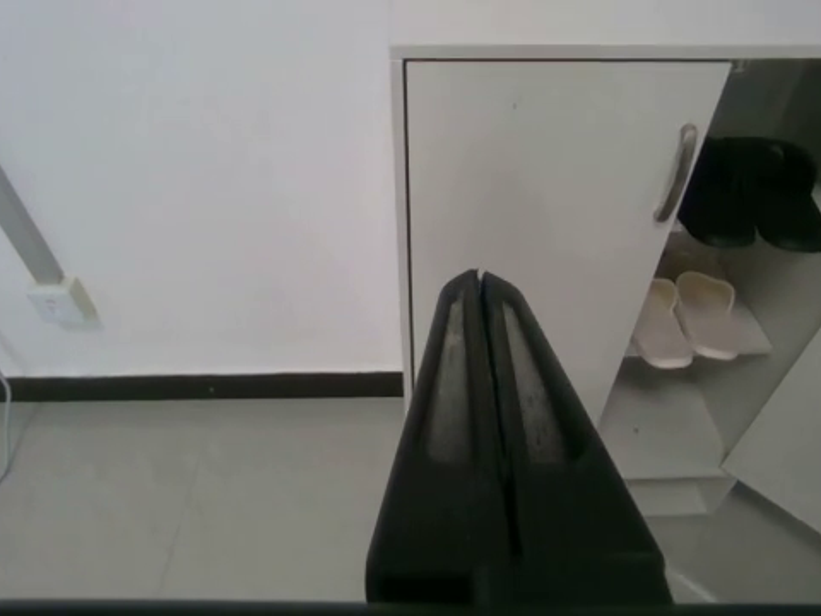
Someone meant to say 'the right one' of the wall outlet and the handle, as the camera sees them, but said 'the left one' by mistake. Which did they intend, the handle or the wall outlet?
Answer:
the handle
Should I tell a person facing the camera to turn to their left from the handle to find the wall outlet?
Answer:
no
Rejecting the object shown lower in the frame, which of the wall outlet or the handle would be chosen?
Answer:
the handle
If depth is the z coordinate along the optical axis, pointing away from the lens, is the depth of the handle lower than that of the wall outlet?
Answer:
yes
